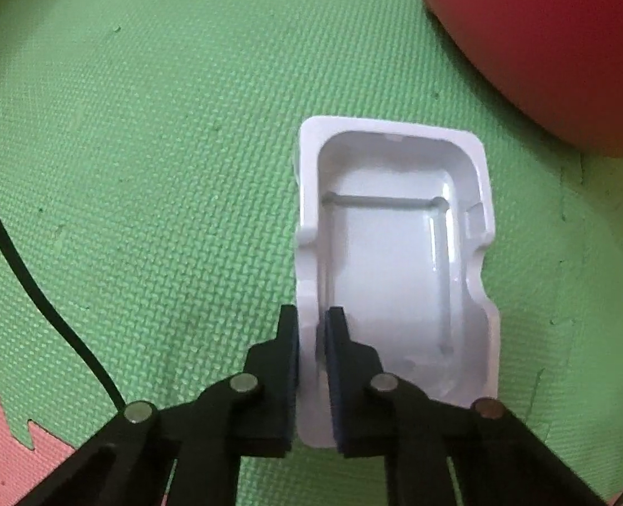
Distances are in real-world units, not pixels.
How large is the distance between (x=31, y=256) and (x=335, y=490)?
0.188m

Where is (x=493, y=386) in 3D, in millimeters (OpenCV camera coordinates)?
(70, 53, 111)

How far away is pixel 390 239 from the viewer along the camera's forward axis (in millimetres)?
136

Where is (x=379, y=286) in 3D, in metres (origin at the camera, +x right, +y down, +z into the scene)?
(0.027, 0.013, 0.134)

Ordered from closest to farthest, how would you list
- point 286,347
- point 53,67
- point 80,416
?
point 286,347 < point 80,416 < point 53,67

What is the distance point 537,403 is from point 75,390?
23.4 cm

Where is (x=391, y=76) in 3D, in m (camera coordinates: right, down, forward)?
(0.042, -0.091, 0.156)

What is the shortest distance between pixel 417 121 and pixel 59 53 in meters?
0.227

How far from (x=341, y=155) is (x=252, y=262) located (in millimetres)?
57

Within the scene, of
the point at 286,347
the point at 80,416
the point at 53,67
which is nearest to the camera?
the point at 286,347

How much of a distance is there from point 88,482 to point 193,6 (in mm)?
226

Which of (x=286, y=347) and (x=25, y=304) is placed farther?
(x=25, y=304)

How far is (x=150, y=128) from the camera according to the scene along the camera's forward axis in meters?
0.145

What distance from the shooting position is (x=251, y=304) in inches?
5.44

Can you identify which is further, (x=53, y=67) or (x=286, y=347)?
(x=53, y=67)

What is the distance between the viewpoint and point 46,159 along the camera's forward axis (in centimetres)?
13.9

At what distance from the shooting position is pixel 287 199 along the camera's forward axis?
145mm

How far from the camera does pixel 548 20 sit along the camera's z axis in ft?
0.289

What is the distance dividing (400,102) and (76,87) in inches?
7.21

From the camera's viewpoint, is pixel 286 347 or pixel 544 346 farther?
pixel 544 346

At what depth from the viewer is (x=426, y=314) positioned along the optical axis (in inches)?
5.29

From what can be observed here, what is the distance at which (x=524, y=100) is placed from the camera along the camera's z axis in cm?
13.4

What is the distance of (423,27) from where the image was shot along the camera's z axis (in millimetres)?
163
